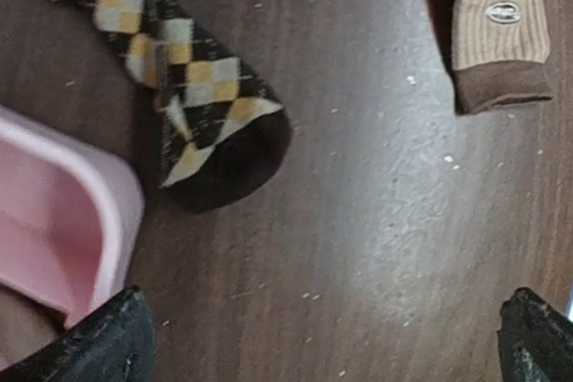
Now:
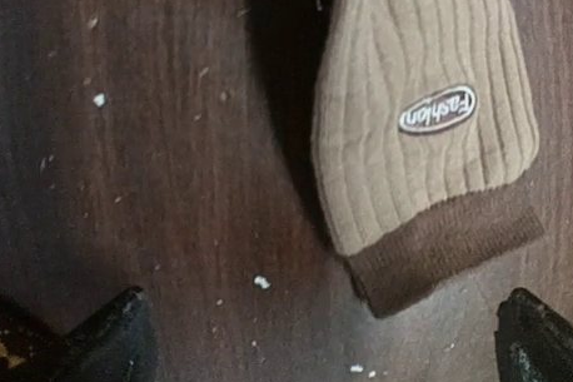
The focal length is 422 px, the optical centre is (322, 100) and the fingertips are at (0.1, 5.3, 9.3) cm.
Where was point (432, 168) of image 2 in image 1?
[498, 41]
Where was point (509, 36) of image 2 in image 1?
out of view
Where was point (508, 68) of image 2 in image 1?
[535, 5]
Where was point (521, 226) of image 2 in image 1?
[540, 89]
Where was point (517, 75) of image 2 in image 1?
[539, 10]
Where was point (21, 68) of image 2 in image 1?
out of view
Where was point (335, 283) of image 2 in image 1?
[447, 87]
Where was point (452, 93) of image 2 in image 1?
[510, 5]
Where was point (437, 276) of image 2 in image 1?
[498, 97]
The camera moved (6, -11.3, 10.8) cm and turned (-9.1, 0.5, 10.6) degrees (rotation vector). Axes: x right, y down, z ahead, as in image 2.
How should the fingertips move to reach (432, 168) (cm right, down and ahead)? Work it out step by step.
Match in image 1: (498, 41)
Lens distortion: large, but it mostly cancels out here
Corrected for the turn = (498, 41) rotated by (9.1, -0.5, -10.6) degrees = (480, -62)
Disparity in y = -62 - 168 = -230 px
Pixels from centre = -62 - 100 = -162 px
Depth = (focal length * move down - pixels from centre * move ahead) / disparity = (422 * (-11.3) - (-162) * 10.8) / (-230) = (-4768.6 - (-1749.6)) / (-230) = -3019 / (-230) = 13.1 cm
Right of the camera = (x - centre x) * depth / focal length = (432 - 322) * 13.1 / 422 = 3.4 cm
Down from the camera = (y - centre y) * depth / focal length = (168 - 100) * 13.1 / 422 = 2.1 cm
From the fingertips = (right, down, depth) - fingertips = (3.4, 2.1, 13.1) - (0.1, 5.3, 9.3) = (3.3, -3.2, 3.8) cm
Is that point where the fingertips would close? no
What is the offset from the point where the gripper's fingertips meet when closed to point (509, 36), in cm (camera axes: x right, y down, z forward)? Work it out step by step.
Match in image 1: out of view, so can't triangulate
Depth by eye ≈ 12.2 cm
Right of the camera ≈ 5.9 cm
Down from the camera ≈ -2.0 cm
From the fingertips = (right, down, depth) - fingertips = (5.9, -2.0, 12.2) - (0.1, 5.3, 9.3) = (5.8, -7.3, 2.9) cm
Is that point where the fingertips would close? no
